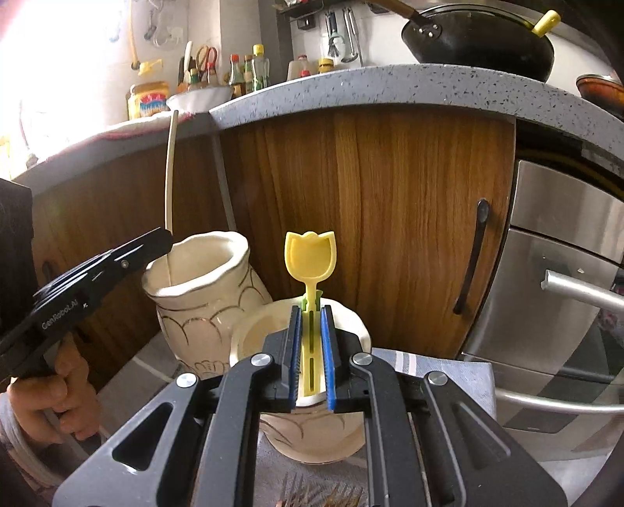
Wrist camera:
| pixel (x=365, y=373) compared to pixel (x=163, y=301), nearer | Pixel (x=365, y=373). |
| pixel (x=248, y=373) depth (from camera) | 7 cm. |
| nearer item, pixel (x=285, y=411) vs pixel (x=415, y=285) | Pixel (x=285, y=411). |
